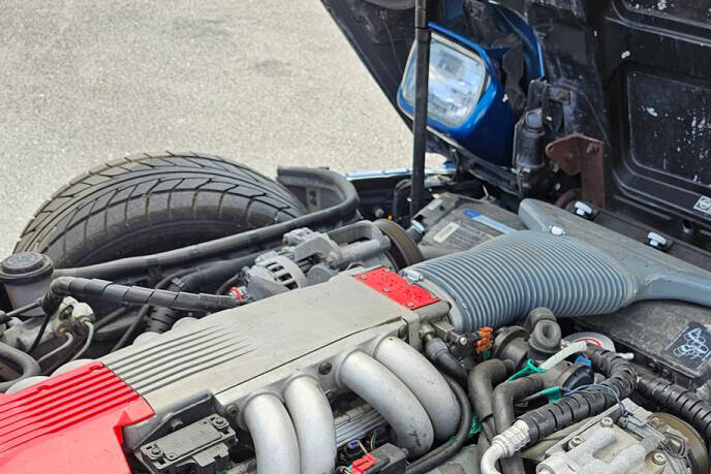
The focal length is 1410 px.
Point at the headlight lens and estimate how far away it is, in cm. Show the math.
Pixel: (447, 82)
Opposite edges: (440, 34), (455, 127)
Size in pixels = √((455 − 440)² + (127 − 34)²) = 94 px
Real size ≈ 14.0 cm
Depth = focal length × real size ÷ size in pixels = 1410 × 14.0 ÷ 94 = 210.0 cm
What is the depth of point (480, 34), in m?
2.089
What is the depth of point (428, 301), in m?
1.741
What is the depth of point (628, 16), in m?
1.862
